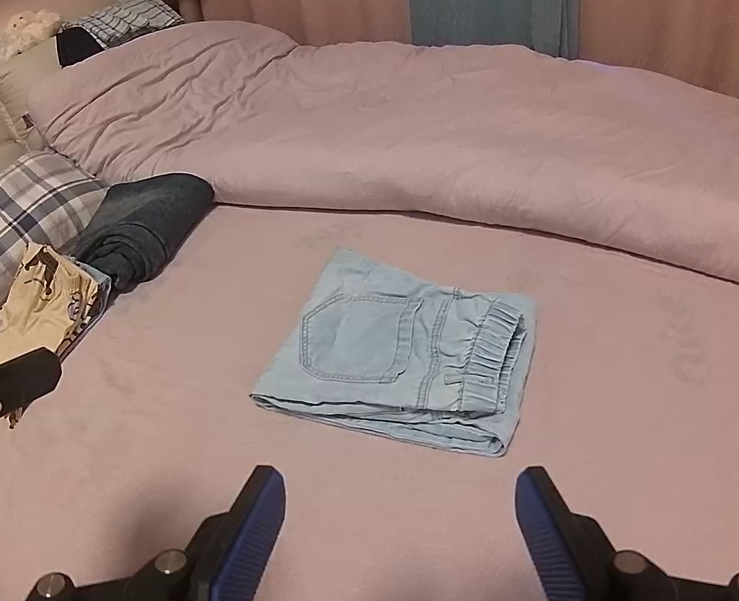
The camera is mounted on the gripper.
From the viewpoint of this photo, pixel [706, 107] is 68.3 cm away.
Pixel [313, 564] and pixel [425, 376] are 17.8 cm apart.
Pixel [645, 304] is at a depth of 40.9 cm.
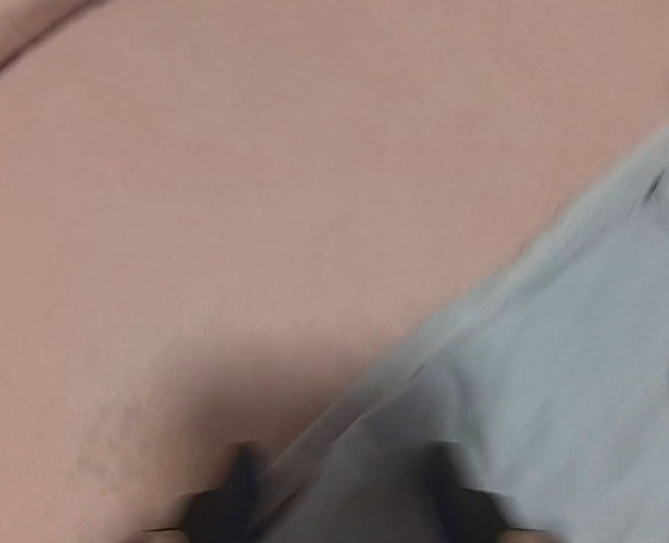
From the viewpoint of this photo, pixel [435, 105] is 17.6 cm away.
Pixel [334, 434] and pixel [606, 38] are 25.3 cm apart.
Pixel [334, 434] is at a depth of 11.6 cm.
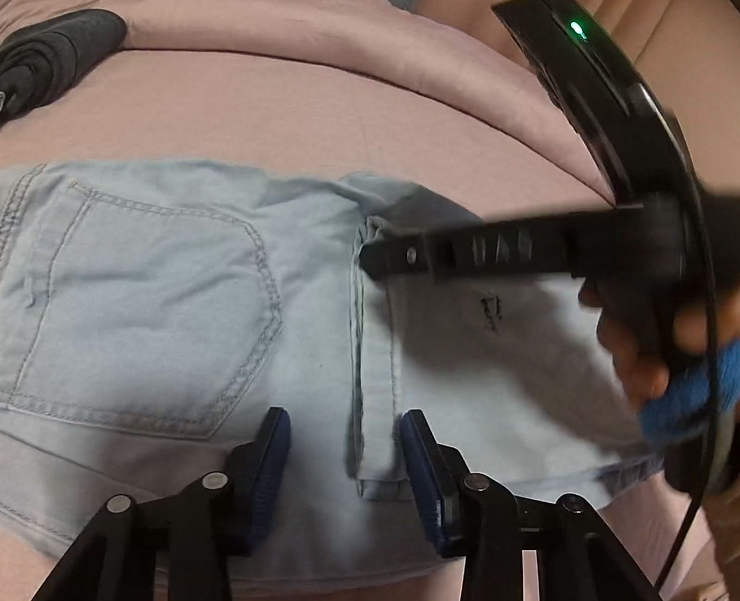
From the viewpoint of this photo, pixel [204, 356] is 10.6 cm away.
Pixel [176, 448] and pixel [271, 590] are 5.5 cm apart.
Pixel [271, 590] is at a depth of 7.2 cm.
